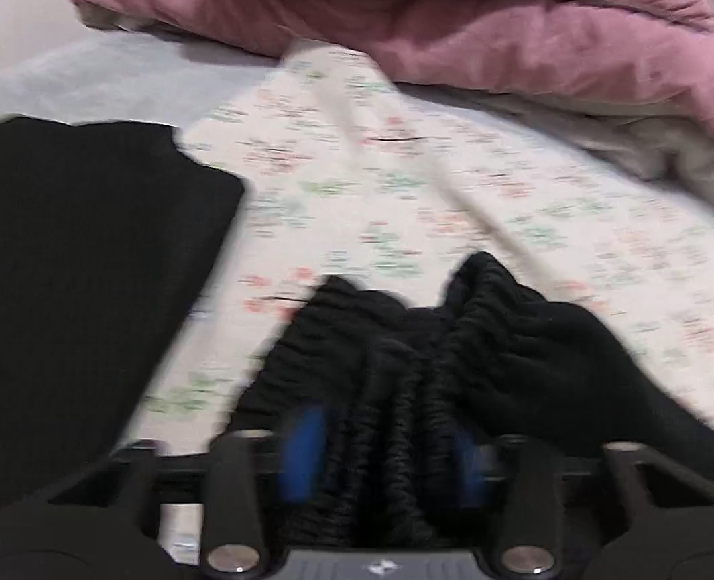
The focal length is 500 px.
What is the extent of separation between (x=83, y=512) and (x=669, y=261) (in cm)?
45.5

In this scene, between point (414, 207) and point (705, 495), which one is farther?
point (414, 207)

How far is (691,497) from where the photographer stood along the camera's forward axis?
0.066 m

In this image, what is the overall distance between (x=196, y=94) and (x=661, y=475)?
44.9 cm

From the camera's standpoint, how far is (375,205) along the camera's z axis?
1.094 feet

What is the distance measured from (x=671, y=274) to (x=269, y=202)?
0.336 m

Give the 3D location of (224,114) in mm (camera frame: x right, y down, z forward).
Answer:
(-114, -149, 391)

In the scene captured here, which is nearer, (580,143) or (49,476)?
(49,476)

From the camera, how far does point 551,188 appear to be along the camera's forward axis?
417 mm

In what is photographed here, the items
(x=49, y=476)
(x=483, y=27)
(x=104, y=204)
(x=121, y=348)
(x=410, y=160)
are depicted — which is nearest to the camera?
(x=49, y=476)

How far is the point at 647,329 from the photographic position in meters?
0.304

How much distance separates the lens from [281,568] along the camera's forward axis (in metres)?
0.057

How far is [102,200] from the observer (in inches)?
10.07

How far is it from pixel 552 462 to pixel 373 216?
25.6 cm

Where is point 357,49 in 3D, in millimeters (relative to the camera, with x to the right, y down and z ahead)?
(-2, -268, 502)

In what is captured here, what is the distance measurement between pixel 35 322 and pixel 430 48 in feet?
1.550

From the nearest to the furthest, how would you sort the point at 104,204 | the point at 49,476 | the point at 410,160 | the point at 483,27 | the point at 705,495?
the point at 705,495 → the point at 49,476 → the point at 104,204 → the point at 410,160 → the point at 483,27

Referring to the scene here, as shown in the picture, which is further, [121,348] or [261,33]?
[261,33]

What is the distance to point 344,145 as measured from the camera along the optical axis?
380 millimetres

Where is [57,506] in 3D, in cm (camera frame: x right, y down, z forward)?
(-5.0, 3.5, 6.4)

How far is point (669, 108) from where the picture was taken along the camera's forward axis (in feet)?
1.493

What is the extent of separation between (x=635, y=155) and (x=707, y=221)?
0.391 feet

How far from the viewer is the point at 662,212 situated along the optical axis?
446mm
